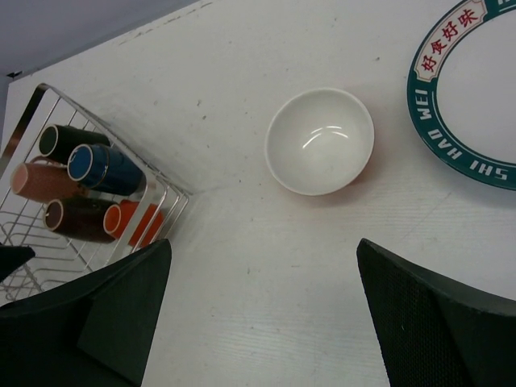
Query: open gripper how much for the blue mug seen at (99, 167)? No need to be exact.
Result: 60 mm
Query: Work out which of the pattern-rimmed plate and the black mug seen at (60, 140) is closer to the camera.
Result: the pattern-rimmed plate
